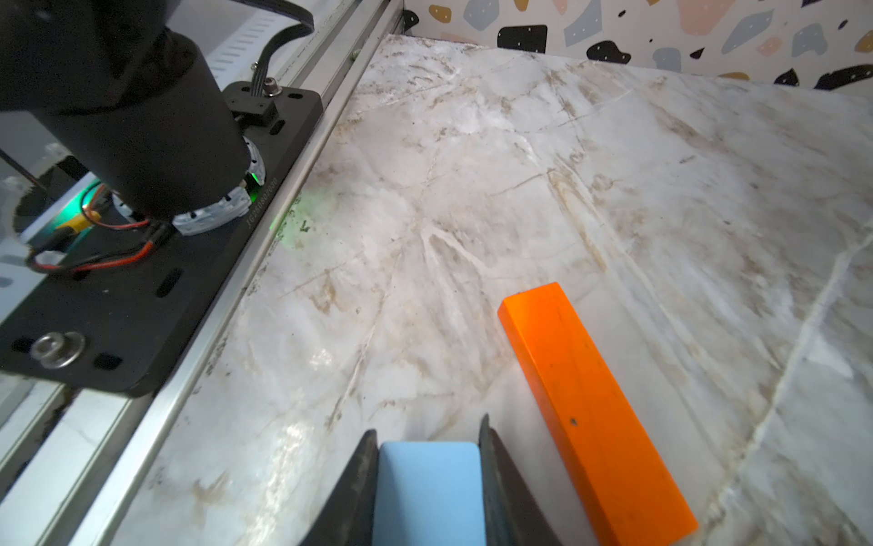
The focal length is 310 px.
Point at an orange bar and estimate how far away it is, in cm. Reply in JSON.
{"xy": [632, 497], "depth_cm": 9.9}
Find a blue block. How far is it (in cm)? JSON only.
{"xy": [428, 510], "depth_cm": 7.7}
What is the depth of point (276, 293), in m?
0.148
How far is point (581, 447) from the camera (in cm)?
10.6
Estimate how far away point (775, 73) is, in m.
0.341
